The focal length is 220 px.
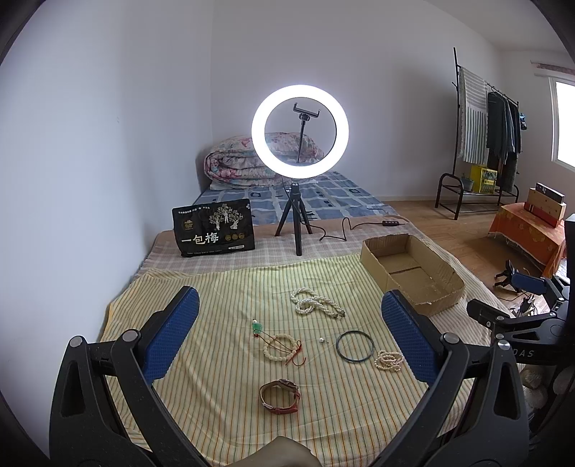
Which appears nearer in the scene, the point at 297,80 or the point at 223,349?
the point at 223,349

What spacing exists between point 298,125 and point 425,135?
1313mm

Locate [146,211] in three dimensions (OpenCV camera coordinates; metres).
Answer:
(-0.476, -0.051, 0.631)

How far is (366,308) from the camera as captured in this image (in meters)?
0.421

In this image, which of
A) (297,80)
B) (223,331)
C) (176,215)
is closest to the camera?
(223,331)

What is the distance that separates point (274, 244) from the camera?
0.687m

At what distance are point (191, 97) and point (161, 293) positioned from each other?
1112mm

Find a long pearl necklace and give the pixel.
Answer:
(316, 305)

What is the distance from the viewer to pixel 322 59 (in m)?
1.449

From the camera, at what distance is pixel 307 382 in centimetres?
28.4

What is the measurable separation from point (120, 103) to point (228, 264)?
1.868 ft

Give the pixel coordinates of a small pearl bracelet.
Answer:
(389, 360)

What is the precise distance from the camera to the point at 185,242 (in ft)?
1.963

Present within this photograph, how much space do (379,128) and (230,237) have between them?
1760 millimetres

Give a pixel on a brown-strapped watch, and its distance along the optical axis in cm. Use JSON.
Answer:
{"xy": [280, 392], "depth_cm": 26.9}

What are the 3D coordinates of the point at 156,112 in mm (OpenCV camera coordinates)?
(-502, -435, 656)

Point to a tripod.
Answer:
(299, 133)

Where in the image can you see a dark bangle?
(355,347)

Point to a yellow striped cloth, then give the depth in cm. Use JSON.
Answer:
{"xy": [216, 295], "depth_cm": 47.1}

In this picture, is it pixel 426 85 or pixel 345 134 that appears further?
pixel 426 85

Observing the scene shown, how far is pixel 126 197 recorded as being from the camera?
50.8 centimetres

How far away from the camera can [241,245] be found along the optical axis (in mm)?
643

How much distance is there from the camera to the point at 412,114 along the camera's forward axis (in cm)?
170.3
